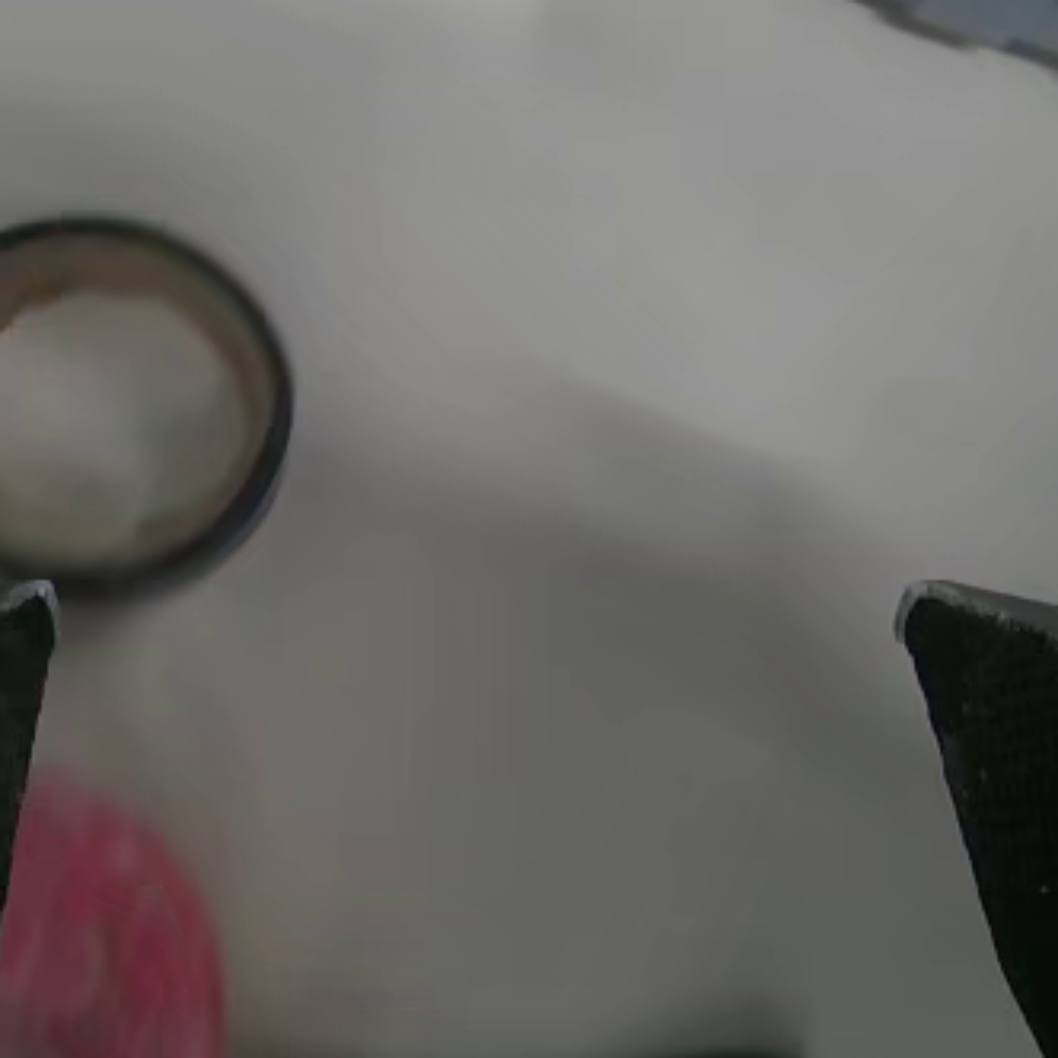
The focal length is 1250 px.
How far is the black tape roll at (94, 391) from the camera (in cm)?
14.3
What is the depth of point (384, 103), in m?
0.151
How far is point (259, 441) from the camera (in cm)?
13.7
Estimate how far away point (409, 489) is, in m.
0.140
